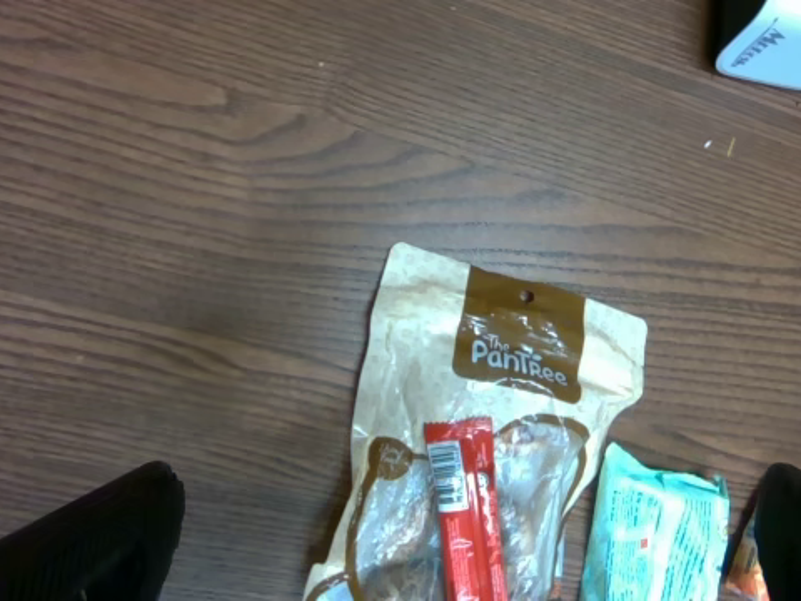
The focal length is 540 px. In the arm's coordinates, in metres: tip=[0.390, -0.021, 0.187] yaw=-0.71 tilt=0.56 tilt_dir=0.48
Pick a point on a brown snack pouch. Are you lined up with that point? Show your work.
Brown snack pouch: pixel (496, 348)
Spot straight below the gripper: (378, 391)
Error right in the image ≈ 0.057 m
Error up in the image ≈ 0.023 m
Image right, in the arm's axes = (cos(yaw), sin(yaw)) = (cos(-0.71), sin(-0.71)) = (0.758, -0.652)
Image up, in the arm's axes = (-sin(yaw), cos(yaw)) = (0.652, 0.758)
Move = error right × image right + error up × image up = 0.057 × (0.758, -0.652) + 0.023 × (0.652, 0.758) = (0.058, -0.020) m
Goal = tip + move = (0.390, -0.021) + (0.058, -0.020) = (0.448, -0.041) m
Length of the move = √(0.058² + (-0.020)²) = 0.061 m
Lined up (within 0.02 m)? 0.061 ≥ 0.02, so no
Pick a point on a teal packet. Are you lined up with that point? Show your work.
Teal packet: pixel (658, 531)
Spot straight below the gripper: (378, 391)
Error right in the image ≈ 0.149 m
Error up in the image ≈ -0.075 m
Image right, in the arm's axes = (cos(yaw), sin(yaw)) = (cos(-0.71), sin(-0.71)) = (0.758, -0.652)
Image up, in the arm's axes = (-sin(yaw), cos(yaw)) = (0.652, 0.758)
Move = error right × image right + error up × image up = 0.149 × (0.758, -0.652) + (-0.075) × (0.652, 0.758) = (0.064, -0.154) m
Goal = tip + move = (0.390, -0.021) + (0.064, -0.154) = (0.454, -0.175) m
Length of the move = √(0.064² + (-0.154)²) = 0.167 m
Lined up (within 0.02 m)? 0.167 ≥ 0.02, so no
